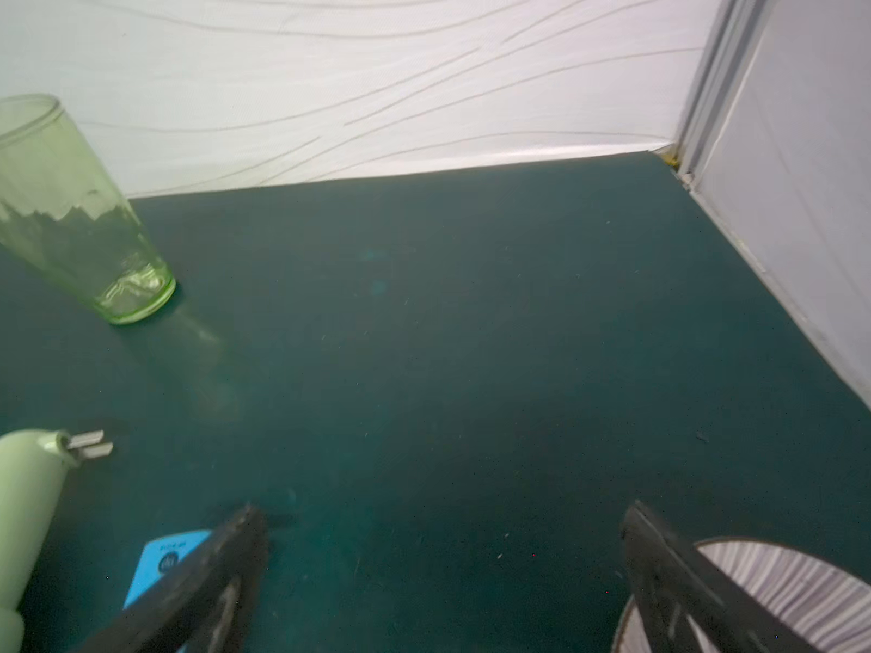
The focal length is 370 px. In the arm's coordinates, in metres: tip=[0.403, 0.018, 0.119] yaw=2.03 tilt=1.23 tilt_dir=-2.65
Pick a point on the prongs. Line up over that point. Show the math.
Prongs: at (89, 441)
Where the gripper would land: (453, 606)
Gap right in the image ≈ -0.239 m
Gap up in the image ≈ 0.081 m
Image right, in the arm's axes = (cos(yaw), sin(yaw)) = (cos(2.03), sin(2.03)) = (-0.443, 0.896)
Image up, in the arm's axes = (-sin(yaw), cos(yaw)) = (-0.896, -0.443)
Move = gap right * image right + gap up * image up = -0.239 * (-0.443, 0.896) + 0.081 * (-0.896, -0.443) = (0.033, -0.250) m
New position = tip + move = (0.403, 0.018) + (0.033, -0.250) = (0.436, -0.232) m
Distance to move = sqrt(0.033^2 + (-0.250)^2) = 0.252 m
Lined up already (within 0.02 m)? 0.252 >= 0.02, so no
